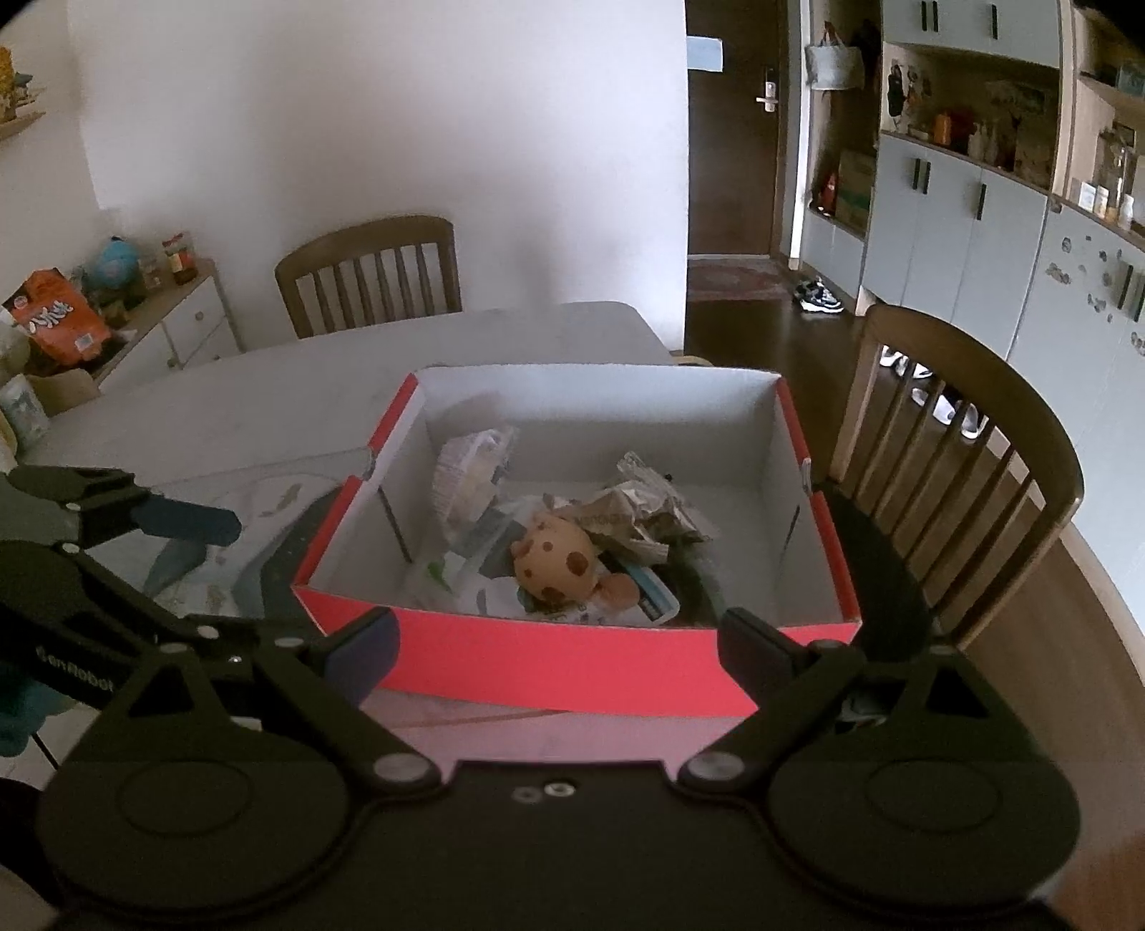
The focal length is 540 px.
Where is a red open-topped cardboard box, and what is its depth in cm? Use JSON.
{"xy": [566, 663], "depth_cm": 25.3}
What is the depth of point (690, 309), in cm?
245.2
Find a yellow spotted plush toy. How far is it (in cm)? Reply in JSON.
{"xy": [555, 563], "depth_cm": 28.9}
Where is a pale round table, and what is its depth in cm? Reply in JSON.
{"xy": [287, 387], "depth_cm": 62.8}
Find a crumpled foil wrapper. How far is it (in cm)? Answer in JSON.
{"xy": [645, 513], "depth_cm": 33.0}
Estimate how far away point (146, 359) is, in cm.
88.4
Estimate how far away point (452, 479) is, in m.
0.338
